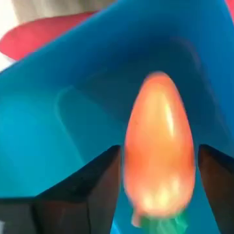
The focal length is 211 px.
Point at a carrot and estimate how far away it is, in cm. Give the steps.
Location: (159, 146)
Edges: (124, 153), (194, 153)
Size in the image = 194 − 124 = 70 px
True size ≈ 3.3 cm
Depth = focal length × true size ÷ size in the image = 211 × 3.3 ÷ 70 = 9.9 cm
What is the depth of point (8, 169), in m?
0.11
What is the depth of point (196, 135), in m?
0.14
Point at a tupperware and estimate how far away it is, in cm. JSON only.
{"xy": [28, 123], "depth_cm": 13.1}
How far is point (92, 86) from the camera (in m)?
0.15
